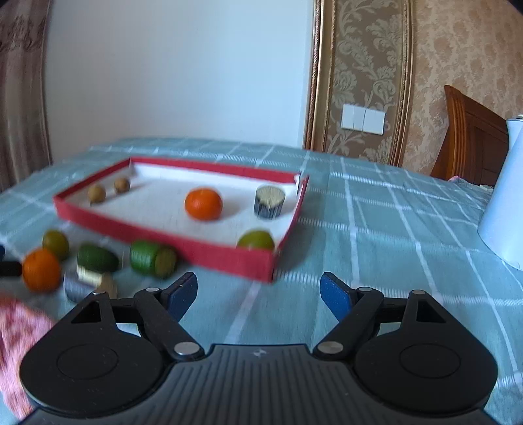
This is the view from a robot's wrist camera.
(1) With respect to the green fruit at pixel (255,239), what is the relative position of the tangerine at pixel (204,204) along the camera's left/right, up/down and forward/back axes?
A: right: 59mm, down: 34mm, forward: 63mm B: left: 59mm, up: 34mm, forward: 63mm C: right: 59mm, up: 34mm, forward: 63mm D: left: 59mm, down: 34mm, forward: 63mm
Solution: B
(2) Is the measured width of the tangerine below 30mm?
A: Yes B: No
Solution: B
